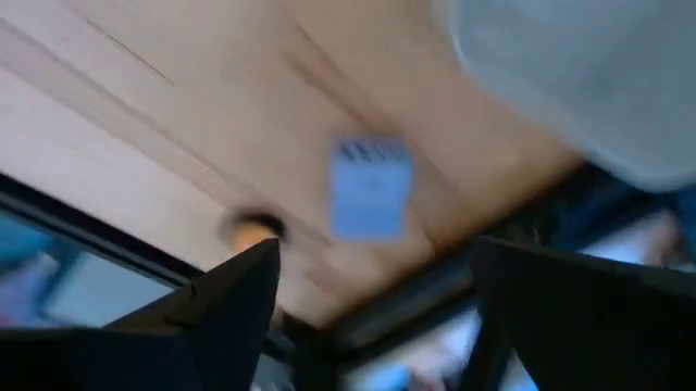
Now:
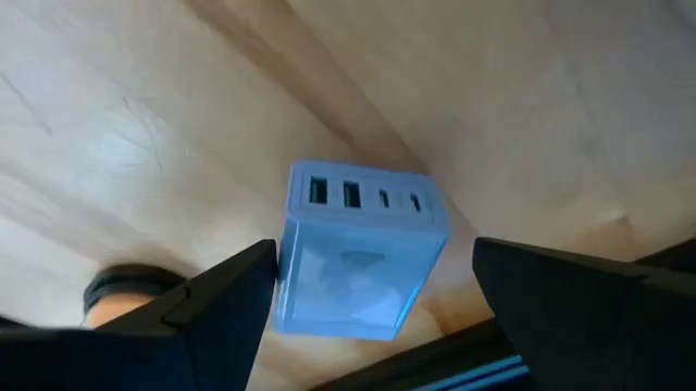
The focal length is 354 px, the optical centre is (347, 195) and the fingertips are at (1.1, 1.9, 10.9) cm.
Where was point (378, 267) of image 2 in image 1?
[377, 189]
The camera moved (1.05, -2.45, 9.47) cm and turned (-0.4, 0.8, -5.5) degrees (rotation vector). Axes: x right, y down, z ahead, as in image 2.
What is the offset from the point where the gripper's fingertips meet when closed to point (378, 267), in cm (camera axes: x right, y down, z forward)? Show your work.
Match in image 1: (377, 189)
Lens distortion: small
With the camera's turn undone = (377, 189) rotated by (0.4, -0.8, 5.5) degrees = (373, 189)
Disparity in y = 189 - 267 = -78 px
Pixels from centre = 189 - 195 = -6 px
Depth = (focal length * move down - pixels from centre * move ahead) / disparity = (354 * (-2.45) - (-6) * 9.47) / (-78) = (-867.3 - (-56.82)) / (-78) = -810.48 / (-78) = 10.4 cm
Right of the camera = (x - centre x) * depth / focal length = (378 - 347) * 10.4 / 354 = 0.9 cm
Down from the camera = (y - centre y) * depth / focal length = (267 - 195) * 10.4 / 354 = 2.1 cm
Offset = (right, down, depth) - fingertips = (0.9, 2.1, 10.4) - (1.1, 1.9, 10.9) = (-0.2, 0.2, -0.5) cm
If I closed now, would that point be between the fingertips? yes
